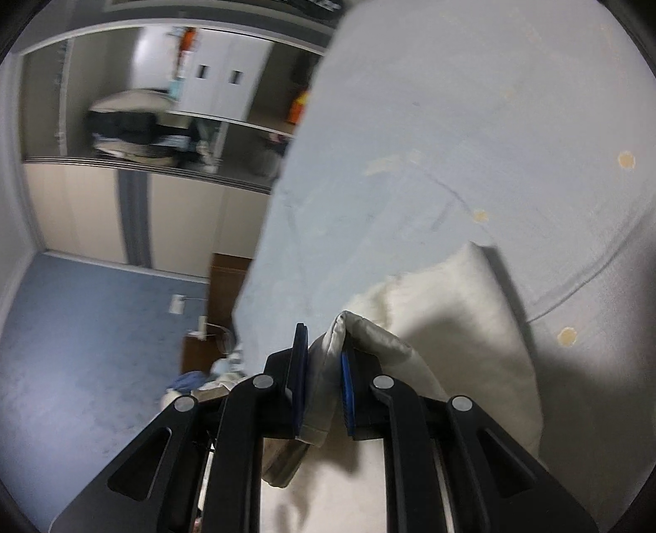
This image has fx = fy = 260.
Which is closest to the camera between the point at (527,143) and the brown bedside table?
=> the point at (527,143)
